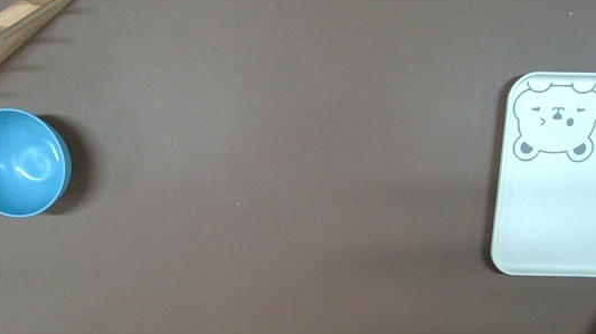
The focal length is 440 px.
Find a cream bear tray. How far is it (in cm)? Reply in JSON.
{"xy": [565, 212], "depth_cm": 58.2}
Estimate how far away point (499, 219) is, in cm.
58.5
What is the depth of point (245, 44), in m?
0.556
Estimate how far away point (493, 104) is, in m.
0.561
